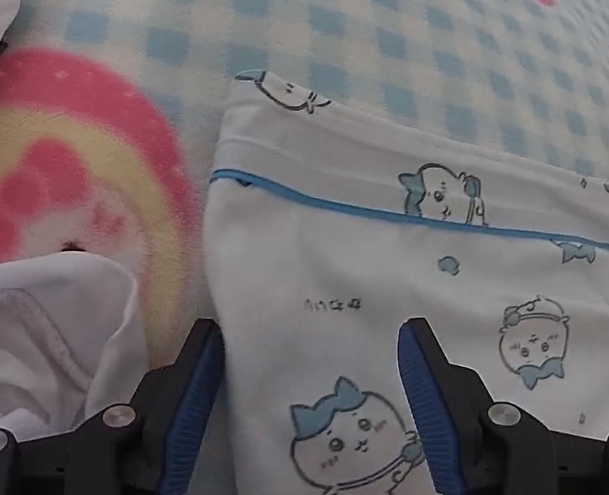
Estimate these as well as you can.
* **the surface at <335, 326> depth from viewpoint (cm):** 13.0
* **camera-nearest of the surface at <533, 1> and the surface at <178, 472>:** surface at <178, 472>
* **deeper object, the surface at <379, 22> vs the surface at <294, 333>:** surface at <379, 22>
